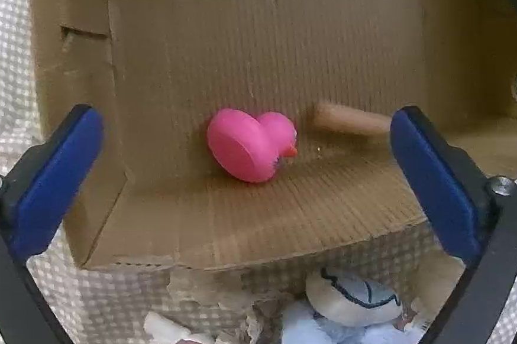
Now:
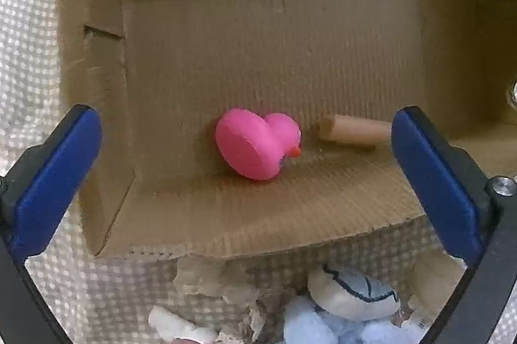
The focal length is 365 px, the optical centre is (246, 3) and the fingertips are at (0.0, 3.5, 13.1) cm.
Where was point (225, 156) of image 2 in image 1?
[217, 158]
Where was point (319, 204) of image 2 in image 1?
[316, 207]
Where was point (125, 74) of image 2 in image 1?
[113, 73]
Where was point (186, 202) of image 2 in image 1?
[178, 204]
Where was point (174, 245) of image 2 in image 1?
[162, 256]
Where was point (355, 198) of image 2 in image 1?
[354, 201]
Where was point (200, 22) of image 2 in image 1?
[192, 17]
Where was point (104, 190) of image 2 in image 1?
[88, 200]
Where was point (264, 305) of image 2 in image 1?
[260, 310]
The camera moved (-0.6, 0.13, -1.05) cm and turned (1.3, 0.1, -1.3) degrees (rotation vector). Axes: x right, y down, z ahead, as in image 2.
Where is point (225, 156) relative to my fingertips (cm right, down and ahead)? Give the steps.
In image 1: (217, 158)
Lens distortion: noticeable, but triangulation still works here
With the camera's turn undone = (217, 158) rotated by (-1.3, -0.1, 1.3) degrees = (212, 167)
Shift in x = 212 - 225 = -13 px
Pixels from centre = 212 - 246 = -34 px
Depth = (focal length · move right - pixels from centre · move ahead) / shift = (365 · (-0.6) - (-34) · (-1.05)) / (-13) = (-219 - 35.7) / (-13) = -254.7 / (-13) = 19.6 cm
Right of the camera ≈ -1.2 cm
Down from the camera ≈ 8.8 cm
From the fingertips = (right, down, depth) - fingertips = (-1.2, 8.8, 19.6) - (0.0, 3.5, 13.1) = (-1.2, 5.3, 6.5) cm
Between the fingers? no
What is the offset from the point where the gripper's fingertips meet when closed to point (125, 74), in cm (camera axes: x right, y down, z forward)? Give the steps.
In image 1: (113, 73)
Lens distortion: too large to triangulate
Depth ≈ 22.0 cm
Right of the camera ≈ -7.7 cm
Down from the camera ≈ 4.5 cm
From the fingertips = (right, down, depth) - fingertips = (-7.7, 4.5, 22.0) - (0.0, 3.5, 13.1) = (-7.7, 1.0, 8.9) cm
Between the fingers? no
